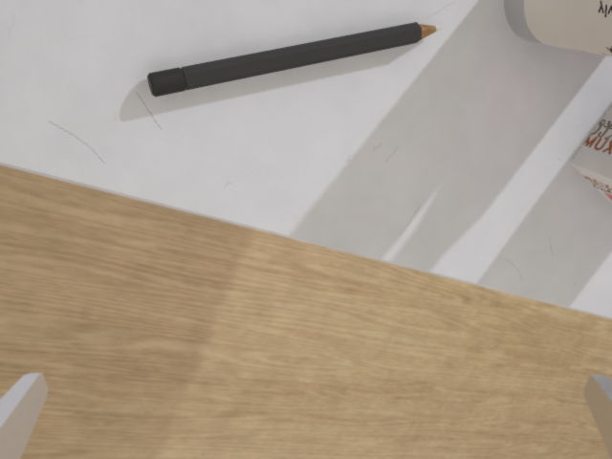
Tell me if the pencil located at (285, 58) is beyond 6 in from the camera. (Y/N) Y
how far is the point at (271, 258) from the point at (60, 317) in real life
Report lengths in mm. 421 mm
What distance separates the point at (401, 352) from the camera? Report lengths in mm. 1465 mm
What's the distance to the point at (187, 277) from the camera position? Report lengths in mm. 1114 mm
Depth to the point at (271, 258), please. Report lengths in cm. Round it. 118 cm
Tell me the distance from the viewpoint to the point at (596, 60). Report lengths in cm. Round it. 34 cm
